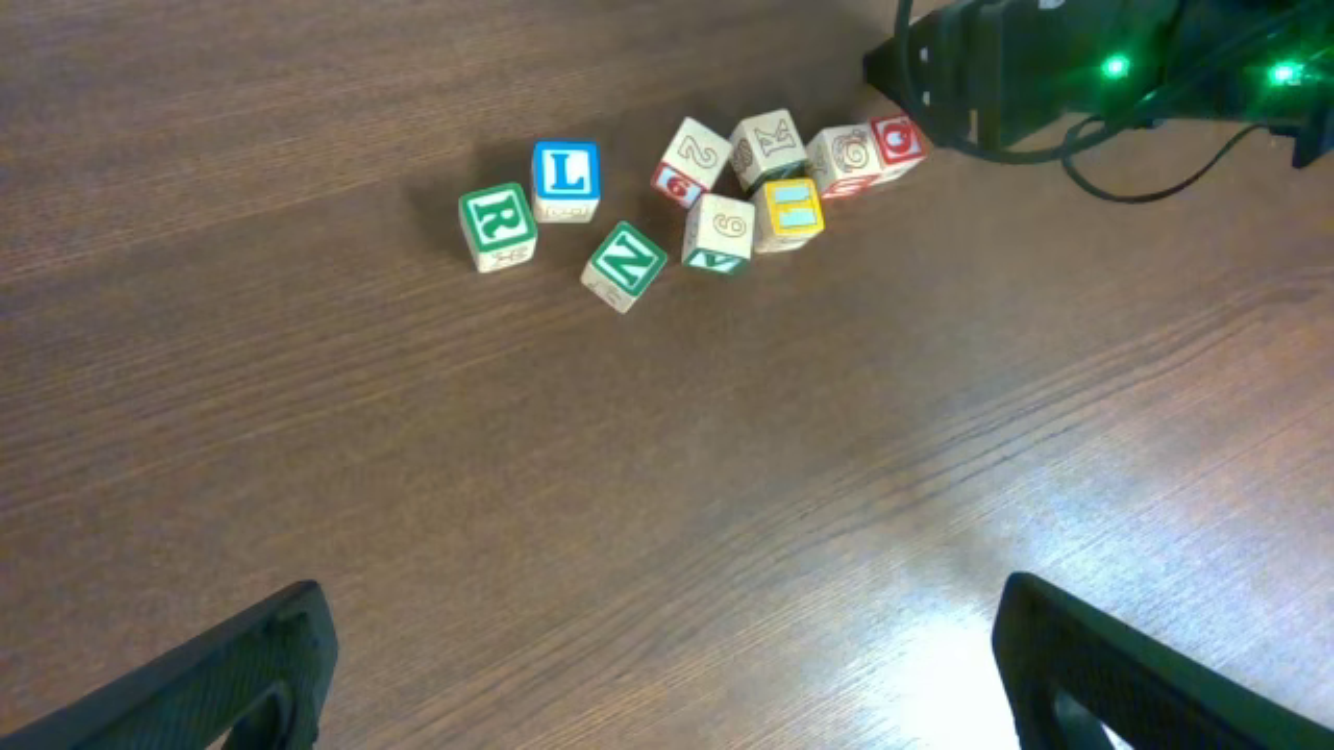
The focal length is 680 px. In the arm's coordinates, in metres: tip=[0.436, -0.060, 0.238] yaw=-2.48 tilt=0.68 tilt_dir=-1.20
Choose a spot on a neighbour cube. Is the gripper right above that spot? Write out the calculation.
Neighbour cube: at (628, 261)
Spot straight below the gripper: (547, 538)
Error right in the image ~ 0.031 m
Error up in the image ~ 0.134 m
Image right, in the arm's axes = (cos(yaw), sin(yaw)) = (cos(-2.48), sin(-2.48)) = (-0.789, -0.614)
Image up, in the arm's axes = (-sin(yaw), cos(yaw)) = (0.614, -0.789)
Move = error right * image right + error up * image up = 0.031 * (-0.789, -0.614) + 0.134 * (0.614, -0.789) = (0.058, -0.125) m
New position = tip + move = (0.436, -0.060) + (0.058, -0.125) = (0.494, -0.185) m
Length of the move = sqrt(0.058**2 + (-0.125)**2) = 0.138 m
Lined up (within 0.02 m)? 0.138 >= 0.02, so no
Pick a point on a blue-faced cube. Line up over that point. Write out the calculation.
Blue-faced cube: at (567, 169)
Spot straight below the gripper: (547, 538)
Error right in the image ~ -0.001 m
Error up in the image ~ 0.178 m
Image right, in the arm's axes = (cos(yaw), sin(yaw)) = (cos(-2.48), sin(-2.48)) = (-0.789, -0.614)
Image up, in the arm's axes = (-sin(yaw), cos(yaw)) = (0.614, -0.789)
Move = error right * image right + error up * image up = -0.001 * (-0.789, -0.614) + 0.178 * (0.614, -0.789) = (0.110, -0.140) m
New position = tip + move = (0.436, -0.060) + (0.110, -0.140) = (0.546, -0.200) m
Length of the move = sqrt(0.110**2 + (-0.140)**2) = 0.178 m
Lined up before moving (within 0.02 m)? 0.178 >= 0.02, so no
